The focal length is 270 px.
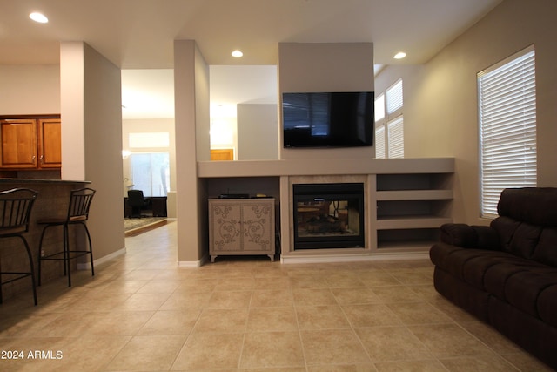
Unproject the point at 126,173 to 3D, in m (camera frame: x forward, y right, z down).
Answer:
(9.30, -5.15, -0.41)

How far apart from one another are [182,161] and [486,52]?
3717 mm

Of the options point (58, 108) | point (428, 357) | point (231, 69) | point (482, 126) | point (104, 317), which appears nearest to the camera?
point (428, 357)

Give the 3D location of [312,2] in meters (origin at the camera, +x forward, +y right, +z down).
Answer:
(2.77, 0.34, -1.86)

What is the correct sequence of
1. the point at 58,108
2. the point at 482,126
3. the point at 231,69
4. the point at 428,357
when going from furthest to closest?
the point at 231,69
the point at 58,108
the point at 482,126
the point at 428,357

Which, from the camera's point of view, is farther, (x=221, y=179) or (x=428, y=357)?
(x=221, y=179)

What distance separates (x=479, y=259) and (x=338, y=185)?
1.80 metres

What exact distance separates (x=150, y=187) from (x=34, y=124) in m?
5.49

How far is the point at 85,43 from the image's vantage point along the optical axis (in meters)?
3.40

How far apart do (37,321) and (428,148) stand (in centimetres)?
494

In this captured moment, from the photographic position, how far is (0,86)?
401cm

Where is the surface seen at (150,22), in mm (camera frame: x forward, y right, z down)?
(2996, -1393, -1787)

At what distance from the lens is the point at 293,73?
11.8ft

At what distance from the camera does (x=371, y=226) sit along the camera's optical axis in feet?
11.6

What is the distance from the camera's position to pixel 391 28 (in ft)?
10.6

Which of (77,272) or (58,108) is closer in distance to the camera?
(77,272)

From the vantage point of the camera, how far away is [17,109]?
4.02 metres

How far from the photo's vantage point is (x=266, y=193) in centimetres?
411

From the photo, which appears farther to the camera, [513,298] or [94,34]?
[94,34]

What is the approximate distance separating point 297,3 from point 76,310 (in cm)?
346

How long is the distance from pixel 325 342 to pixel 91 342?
1.51 m

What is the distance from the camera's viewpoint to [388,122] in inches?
226

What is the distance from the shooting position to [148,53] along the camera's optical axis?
3709mm
